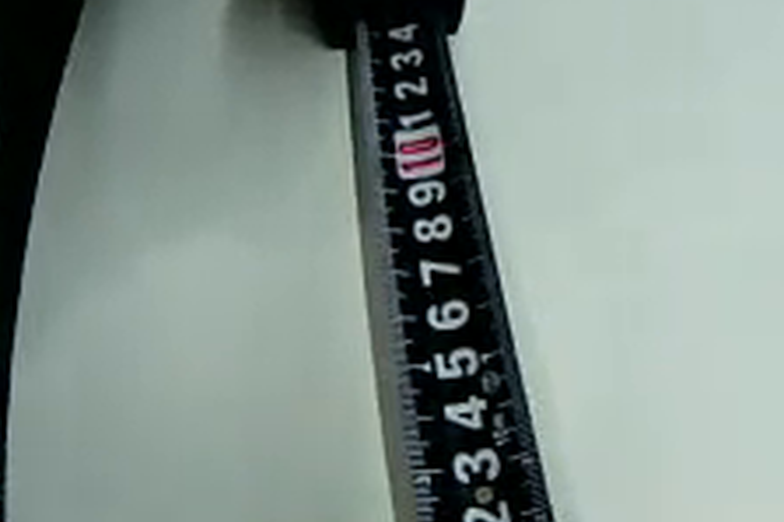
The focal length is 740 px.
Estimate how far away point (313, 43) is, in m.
0.195
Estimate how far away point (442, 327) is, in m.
0.140
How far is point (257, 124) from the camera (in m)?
0.182
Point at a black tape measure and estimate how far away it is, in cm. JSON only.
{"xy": [453, 408], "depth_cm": 13.1}
